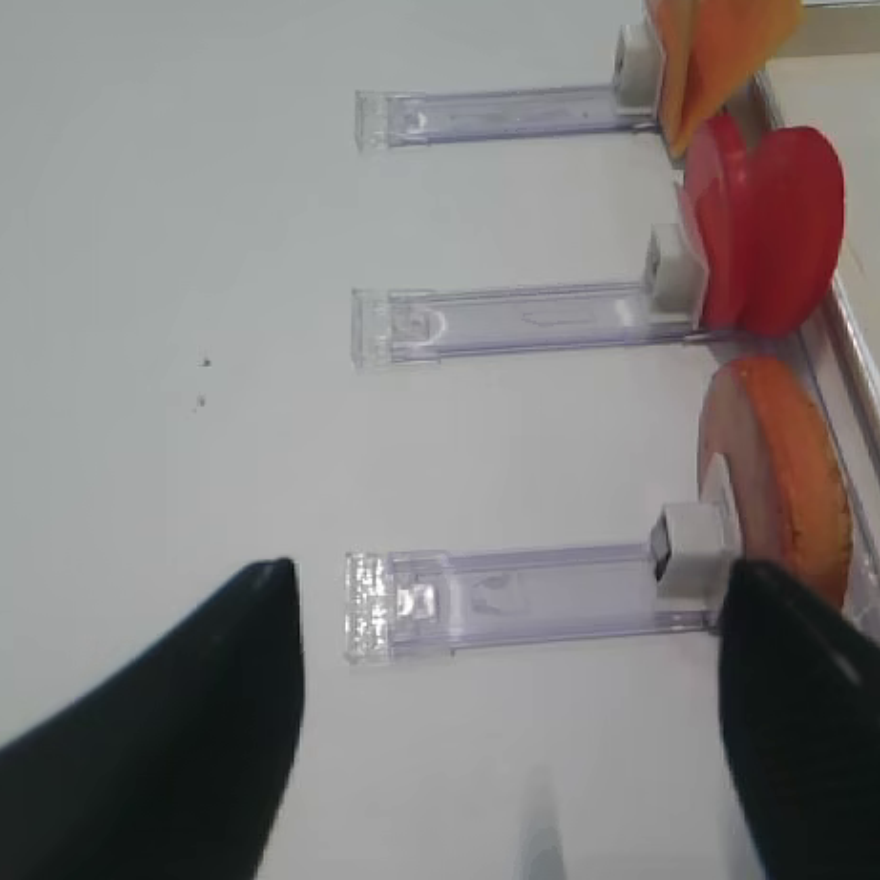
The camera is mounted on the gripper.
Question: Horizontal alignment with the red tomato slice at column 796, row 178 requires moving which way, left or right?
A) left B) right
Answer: B

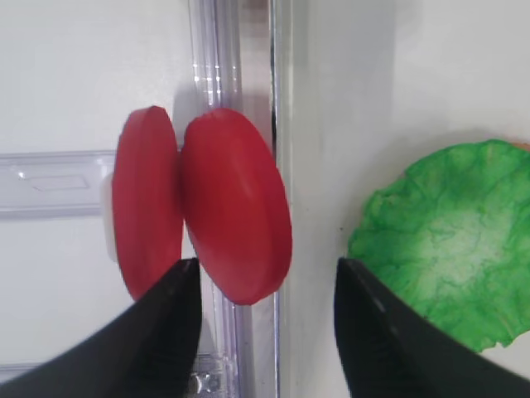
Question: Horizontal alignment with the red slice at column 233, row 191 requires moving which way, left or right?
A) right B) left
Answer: B

